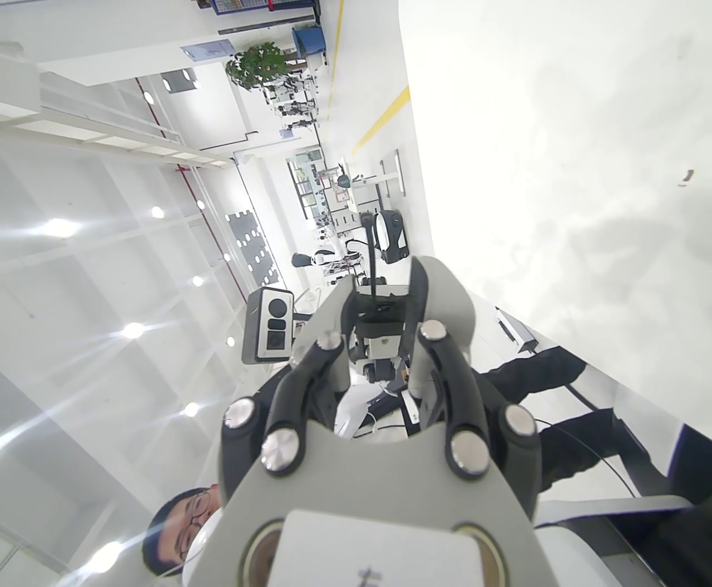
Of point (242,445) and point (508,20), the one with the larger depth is point (508,20).
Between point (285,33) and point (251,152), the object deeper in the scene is point (251,152).
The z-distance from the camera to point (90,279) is 3.41 m.
